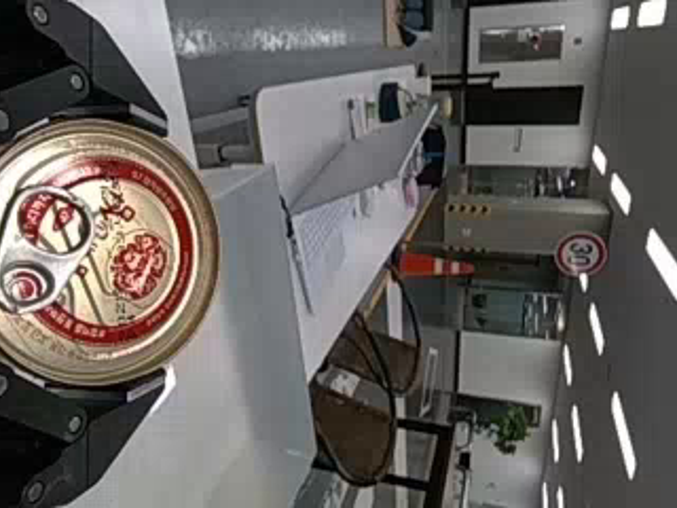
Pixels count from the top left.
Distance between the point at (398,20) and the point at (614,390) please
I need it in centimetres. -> 534.4 centimetres
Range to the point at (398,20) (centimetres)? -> 417.7 centimetres
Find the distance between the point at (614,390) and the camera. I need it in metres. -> 5.873 metres
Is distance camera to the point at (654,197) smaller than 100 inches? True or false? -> false
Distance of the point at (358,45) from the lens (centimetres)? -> 368.9 centimetres
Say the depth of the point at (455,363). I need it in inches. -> 400.7 inches
